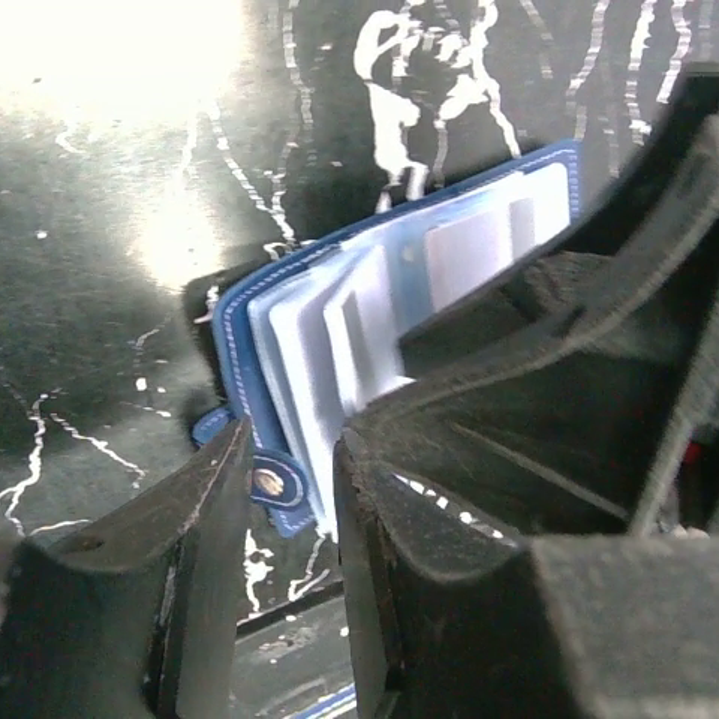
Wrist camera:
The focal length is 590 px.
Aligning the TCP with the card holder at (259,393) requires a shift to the left.
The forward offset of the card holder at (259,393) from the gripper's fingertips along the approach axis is 1.3 in.
